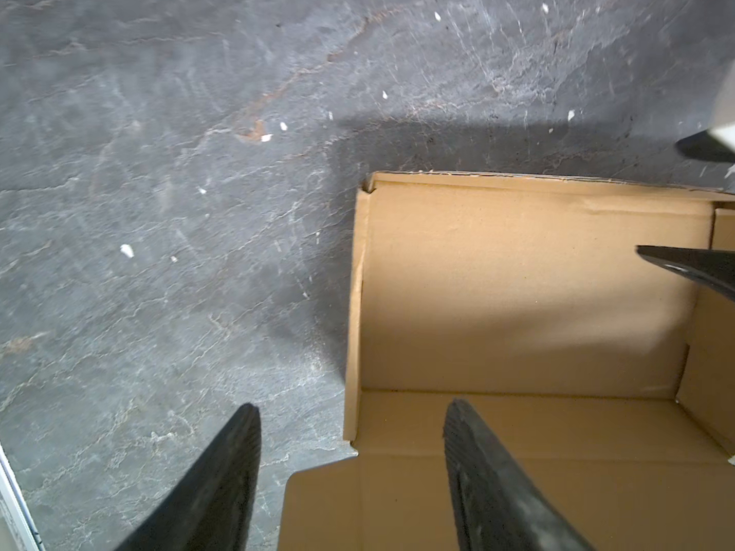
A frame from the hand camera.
### how far forward must the claw go to be level with the box at (612, 367)
Use metres.
around 0.142 metres

### how far sideways is the box at (612, 367) from the tool tip
Use metres.
0.217 metres right

